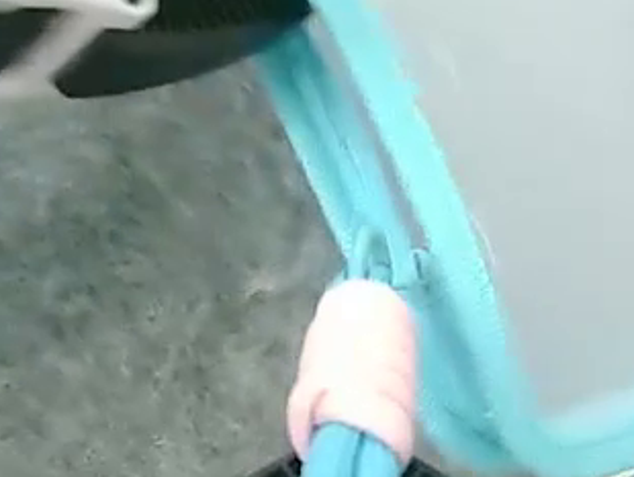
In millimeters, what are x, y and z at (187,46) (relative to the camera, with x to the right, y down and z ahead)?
(-25, -37, 189)

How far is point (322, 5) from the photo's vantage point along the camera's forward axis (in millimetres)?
209

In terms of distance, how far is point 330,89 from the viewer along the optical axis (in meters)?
0.22

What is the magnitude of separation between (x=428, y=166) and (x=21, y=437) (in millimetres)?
160

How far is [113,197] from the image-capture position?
0.30 meters

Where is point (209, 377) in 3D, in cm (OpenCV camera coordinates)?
(-3.4, 4.4, 29.2)

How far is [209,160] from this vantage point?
12.03 inches

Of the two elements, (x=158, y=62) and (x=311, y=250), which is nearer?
(x=158, y=62)

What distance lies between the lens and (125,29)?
17.3 centimetres

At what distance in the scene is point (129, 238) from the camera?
0.981 ft

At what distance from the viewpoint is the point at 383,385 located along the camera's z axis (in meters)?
0.12

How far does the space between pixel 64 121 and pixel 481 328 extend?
17.0 cm

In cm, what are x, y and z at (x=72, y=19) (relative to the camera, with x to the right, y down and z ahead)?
(-4.0, -3.6, 16.4)

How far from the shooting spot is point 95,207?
0.30 metres

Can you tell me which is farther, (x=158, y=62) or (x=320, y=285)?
(x=320, y=285)

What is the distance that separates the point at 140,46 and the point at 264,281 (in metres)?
0.13

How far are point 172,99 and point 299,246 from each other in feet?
0.20

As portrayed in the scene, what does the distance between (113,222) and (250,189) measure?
44mm

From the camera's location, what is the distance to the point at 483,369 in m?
0.19

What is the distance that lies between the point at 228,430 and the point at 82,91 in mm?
136
